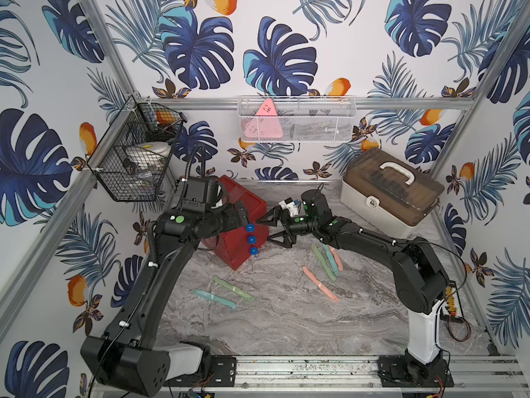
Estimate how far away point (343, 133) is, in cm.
91.5
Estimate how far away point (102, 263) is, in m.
0.803
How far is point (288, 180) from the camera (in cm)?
128.5
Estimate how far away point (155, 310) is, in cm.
43.5
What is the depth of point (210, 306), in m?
0.885
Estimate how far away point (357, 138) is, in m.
1.096
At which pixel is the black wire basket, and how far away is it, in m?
(131, 162), 0.841 m
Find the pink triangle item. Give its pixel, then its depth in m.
(265, 127), 0.894 m
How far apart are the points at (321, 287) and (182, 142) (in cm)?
80.1
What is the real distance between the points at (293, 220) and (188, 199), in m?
0.327
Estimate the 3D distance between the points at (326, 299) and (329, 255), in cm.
16.3
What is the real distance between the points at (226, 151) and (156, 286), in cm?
82.4
